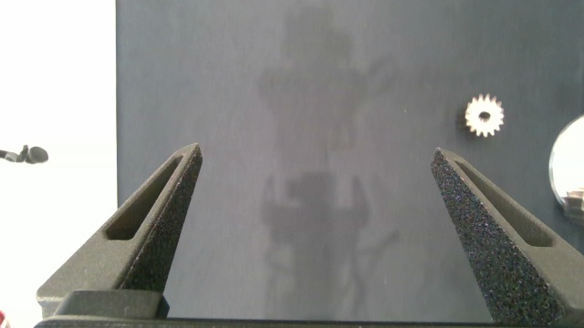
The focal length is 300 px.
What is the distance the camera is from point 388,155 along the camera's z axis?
0.37m

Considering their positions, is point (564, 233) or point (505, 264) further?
point (564, 233)

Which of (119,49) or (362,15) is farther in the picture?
(119,49)

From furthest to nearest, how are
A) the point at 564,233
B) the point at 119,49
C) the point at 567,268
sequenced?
the point at 119,49, the point at 564,233, the point at 567,268

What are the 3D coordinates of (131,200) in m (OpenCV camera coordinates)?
(-0.048, 0.011, 0.088)

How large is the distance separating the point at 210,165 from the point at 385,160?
227mm

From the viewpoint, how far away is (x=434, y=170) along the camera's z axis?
0.12 meters

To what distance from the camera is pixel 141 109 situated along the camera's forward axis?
40.1cm

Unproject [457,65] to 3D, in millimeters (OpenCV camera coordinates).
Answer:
(205, -122, 363)

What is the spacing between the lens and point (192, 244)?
0.40 m

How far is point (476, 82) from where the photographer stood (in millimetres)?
361

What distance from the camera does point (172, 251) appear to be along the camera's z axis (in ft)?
0.31

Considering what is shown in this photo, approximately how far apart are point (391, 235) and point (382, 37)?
0.25 m

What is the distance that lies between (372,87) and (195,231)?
29.8 cm

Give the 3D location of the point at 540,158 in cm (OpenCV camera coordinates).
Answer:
(30.0, -0.6, 35.4)

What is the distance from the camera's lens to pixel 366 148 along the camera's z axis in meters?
0.37

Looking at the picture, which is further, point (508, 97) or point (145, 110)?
point (145, 110)

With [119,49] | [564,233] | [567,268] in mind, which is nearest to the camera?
[567,268]

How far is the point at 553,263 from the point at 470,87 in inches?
13.82

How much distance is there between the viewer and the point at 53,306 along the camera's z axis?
0.200 feet

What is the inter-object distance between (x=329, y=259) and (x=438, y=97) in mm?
245

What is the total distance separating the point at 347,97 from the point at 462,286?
10.81 inches

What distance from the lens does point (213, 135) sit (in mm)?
392
